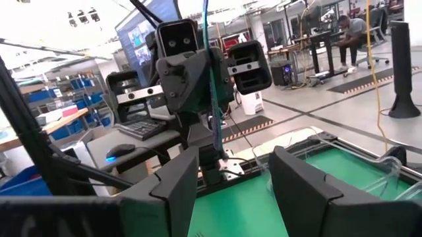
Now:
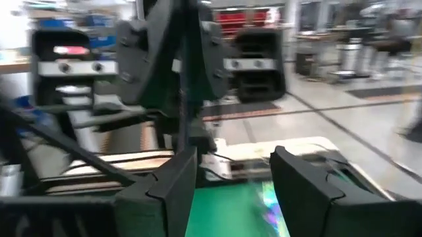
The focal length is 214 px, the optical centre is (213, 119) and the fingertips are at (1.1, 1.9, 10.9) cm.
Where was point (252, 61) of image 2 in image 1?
[244, 65]
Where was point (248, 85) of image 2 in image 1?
[244, 81]
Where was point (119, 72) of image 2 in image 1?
[163, 91]
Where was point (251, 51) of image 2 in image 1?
[242, 57]
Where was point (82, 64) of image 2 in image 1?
[140, 91]
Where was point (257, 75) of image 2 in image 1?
[249, 74]
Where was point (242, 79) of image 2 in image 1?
[240, 78]
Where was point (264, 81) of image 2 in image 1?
[254, 77]
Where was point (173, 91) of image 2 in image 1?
[200, 98]
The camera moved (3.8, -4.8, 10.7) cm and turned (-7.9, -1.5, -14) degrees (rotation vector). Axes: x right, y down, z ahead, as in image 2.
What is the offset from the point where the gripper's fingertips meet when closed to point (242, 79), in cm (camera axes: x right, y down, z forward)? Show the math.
Same point in image 1: (240, 78)
Lens distortion: small, but the point shifts too little to triangulate reliably
Estimated depth: about 17.7 cm
Right of the camera = (x - centre x) * depth / focal length = (242 - 213) * 17.7 / 214 = 2.4 cm
Down from the camera = (y - centre y) * depth / focal length = (79 - 119) * 17.7 / 214 = -3.3 cm
Offset = (right, down, depth) - fingertips = (2.4, -3.3, 17.7) - (1.1, 1.9, 10.9) = (1.3, -5.2, 6.8) cm
Between the fingers? no
